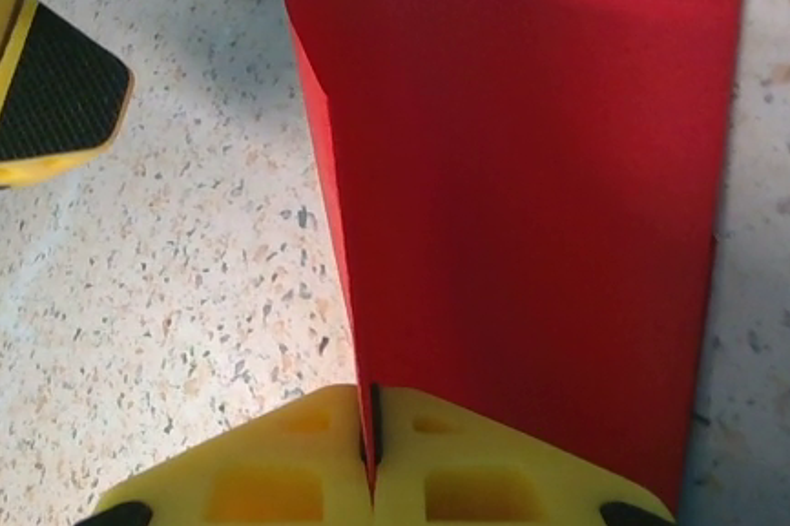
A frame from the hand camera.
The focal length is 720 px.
- The paper at pixel [544, 172] within 2.9 cm of the fingers' ends?
a) No
b) Yes
- a)
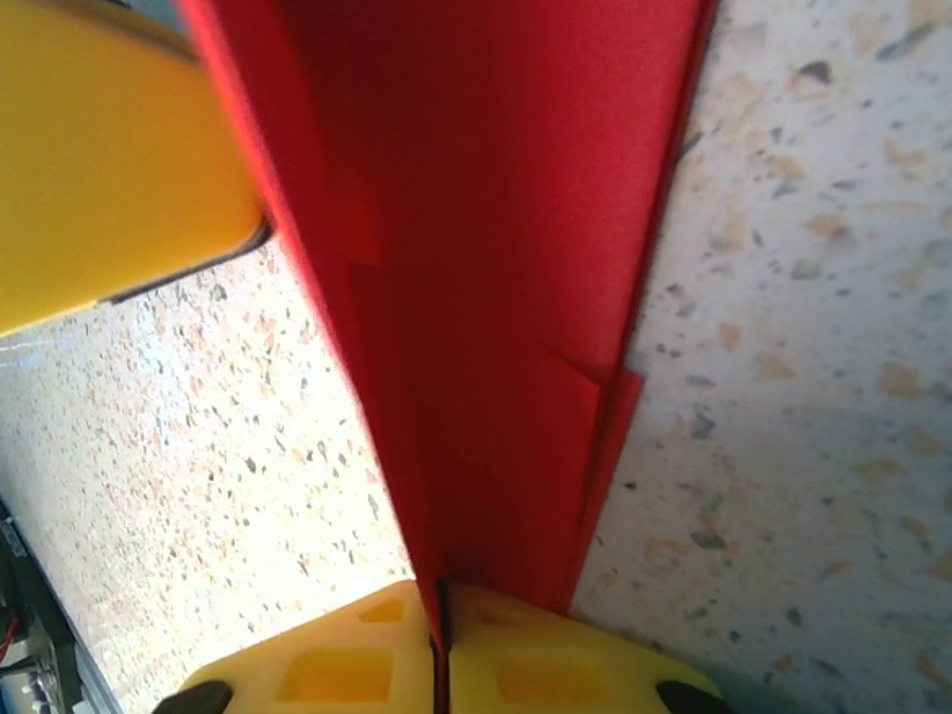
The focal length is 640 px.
- The paper at pixel [480, 224] within 10 cm of the fingers' ends?
a) No
b) Yes
- b)
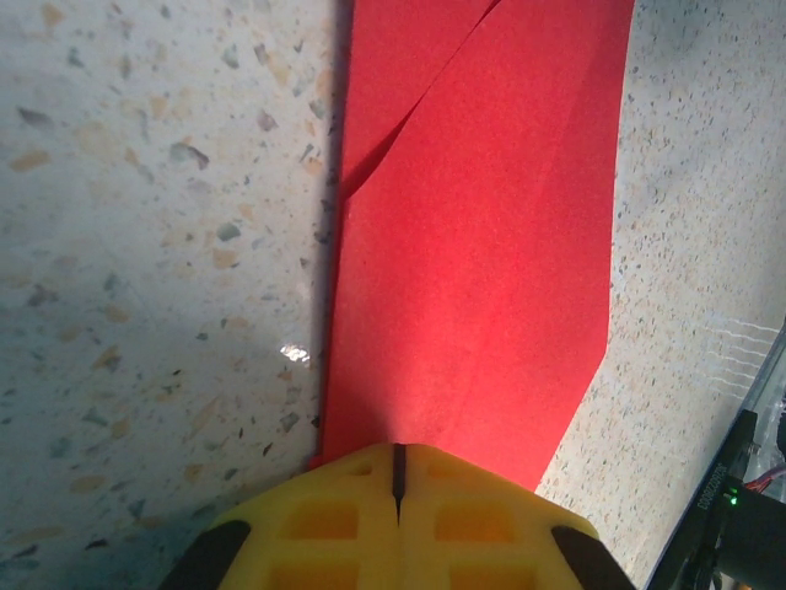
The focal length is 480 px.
- The sheet at pixel [479, 246] within 8 cm of the fingers' ends?
a) Yes
b) No
- a)
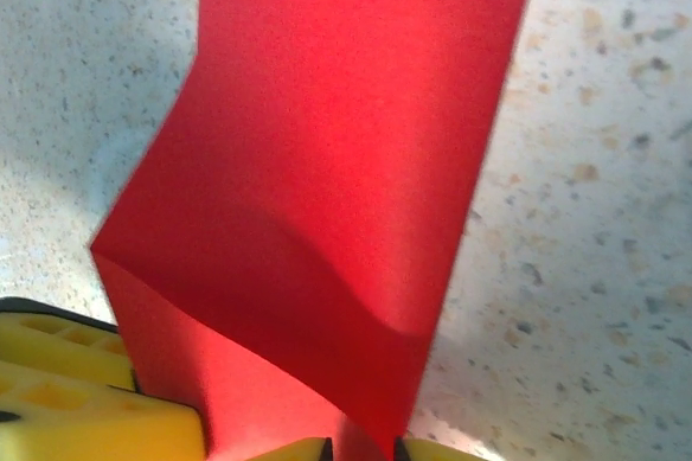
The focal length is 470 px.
- The sheet at pixel [333, 177] within 10 cm of the fingers' ends?
a) No
b) Yes
- b)
